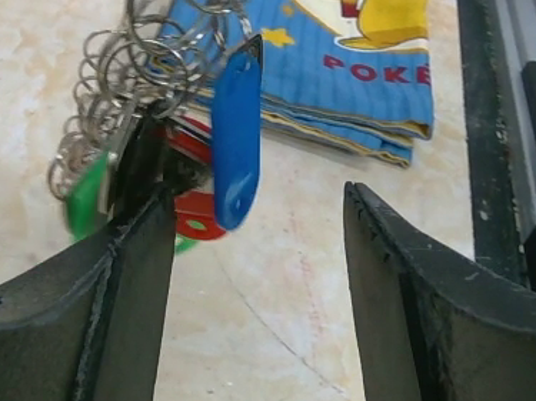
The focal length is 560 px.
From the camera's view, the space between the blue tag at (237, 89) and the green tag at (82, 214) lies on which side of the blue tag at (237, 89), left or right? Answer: left
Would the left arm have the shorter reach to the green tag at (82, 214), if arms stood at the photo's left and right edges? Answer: yes
